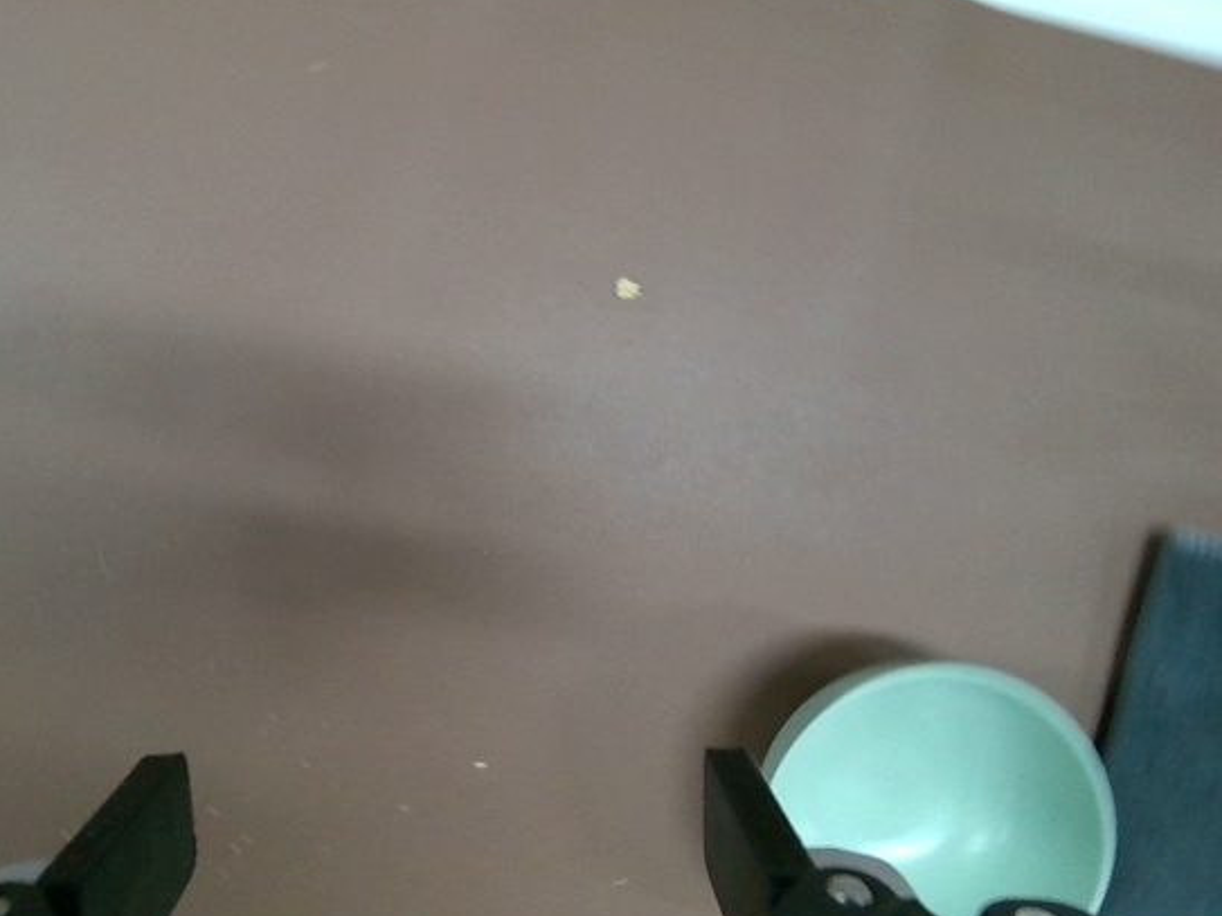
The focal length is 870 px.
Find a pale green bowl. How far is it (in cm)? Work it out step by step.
Location: (941, 793)
Opposite edges: (803, 705), (1112, 867)
Size in the image = √((1112 − 803)² + (867 − 705)²) = 349 px
Real size ≈ 13.0 cm
Distance from the camera = focal length × real size ÷ size in the image = 870 × 13.0 ÷ 349 = 32.4 cm
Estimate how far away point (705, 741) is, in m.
0.375
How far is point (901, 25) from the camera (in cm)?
36.0
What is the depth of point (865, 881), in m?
0.103
